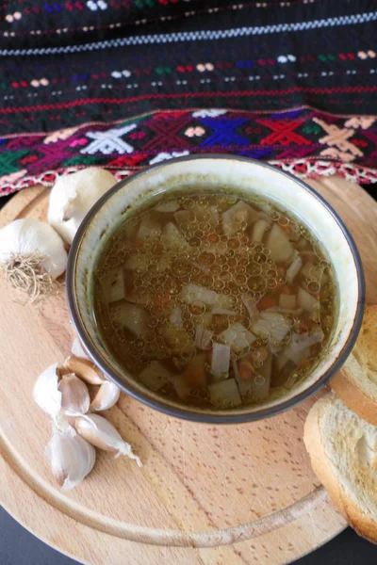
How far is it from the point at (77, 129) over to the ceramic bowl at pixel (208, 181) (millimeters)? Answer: 138
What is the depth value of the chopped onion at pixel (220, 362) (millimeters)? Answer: 411
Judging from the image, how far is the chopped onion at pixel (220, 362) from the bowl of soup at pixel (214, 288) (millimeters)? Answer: 41
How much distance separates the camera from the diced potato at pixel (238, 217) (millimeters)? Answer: 440
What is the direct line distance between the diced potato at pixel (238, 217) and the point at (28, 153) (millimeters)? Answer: 164
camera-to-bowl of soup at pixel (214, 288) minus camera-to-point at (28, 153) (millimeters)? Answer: -96
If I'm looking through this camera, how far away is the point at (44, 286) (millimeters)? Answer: 453
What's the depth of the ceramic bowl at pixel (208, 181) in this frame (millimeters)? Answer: 433
